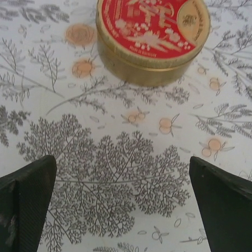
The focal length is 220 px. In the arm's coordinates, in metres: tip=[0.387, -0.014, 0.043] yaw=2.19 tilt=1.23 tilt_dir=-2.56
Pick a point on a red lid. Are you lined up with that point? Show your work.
Red lid: pixel (151, 34)
Spot straight below the gripper: (117, 169)
Error right in the picture ~ 0.022 m
Error up in the picture ~ 0.103 m
Picture right, in the arm's axes = (cos(yaw), sin(yaw)) = (cos(2.19), sin(2.19)) = (-0.580, 0.814)
Picture up, in the arm's axes = (-sin(yaw), cos(yaw)) = (-0.814, -0.580)
Move = error right * picture right + error up * picture up = 0.022 * (-0.580, 0.814) + 0.103 * (-0.814, -0.580) = (-0.097, -0.042) m
Goal = tip + move = (0.387, -0.014) + (-0.097, -0.042) = (0.290, -0.056) m
Length of the move = sqrt((-0.097)**2 + (-0.042)**2) = 0.106 m
Lined up (within 0.02 m)? 0.106 >= 0.02, so no
